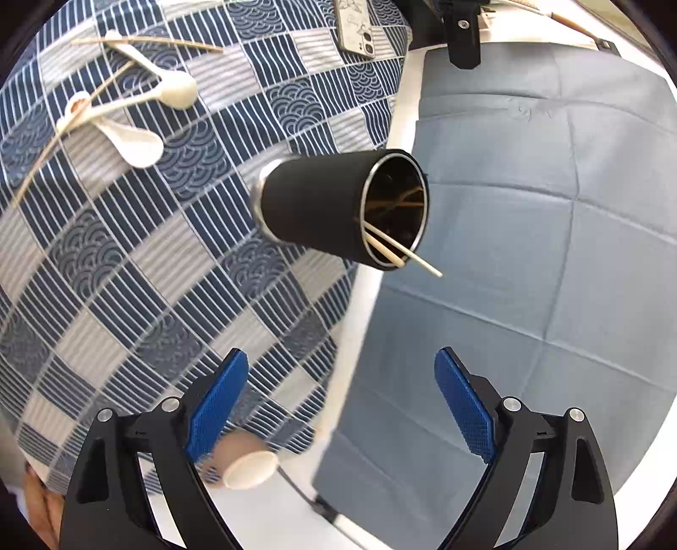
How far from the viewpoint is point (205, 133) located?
0.215 m

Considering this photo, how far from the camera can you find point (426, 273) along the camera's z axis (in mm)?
409

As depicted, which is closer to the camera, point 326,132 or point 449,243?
point 326,132

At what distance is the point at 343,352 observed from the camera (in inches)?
18.94

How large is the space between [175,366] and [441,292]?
0.391 meters

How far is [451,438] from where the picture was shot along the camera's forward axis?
34.0cm

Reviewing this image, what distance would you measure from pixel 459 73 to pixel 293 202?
47.1cm

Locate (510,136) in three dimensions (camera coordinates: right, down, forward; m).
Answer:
(0.279, -0.234, 0.303)

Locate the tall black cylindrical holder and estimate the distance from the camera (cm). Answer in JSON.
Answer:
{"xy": [322, 212], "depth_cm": 20.5}

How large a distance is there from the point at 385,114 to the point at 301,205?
0.944 feet

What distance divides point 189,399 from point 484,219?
1.332ft

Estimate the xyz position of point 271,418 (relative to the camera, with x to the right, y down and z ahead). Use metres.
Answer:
(-0.114, 0.236, 0.394)

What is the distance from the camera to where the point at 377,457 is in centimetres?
43.3

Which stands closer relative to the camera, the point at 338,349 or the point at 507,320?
the point at 507,320

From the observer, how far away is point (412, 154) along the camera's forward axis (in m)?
0.440

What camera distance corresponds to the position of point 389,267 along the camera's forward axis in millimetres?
223

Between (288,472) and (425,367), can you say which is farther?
(288,472)

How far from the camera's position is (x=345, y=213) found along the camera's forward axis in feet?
0.607
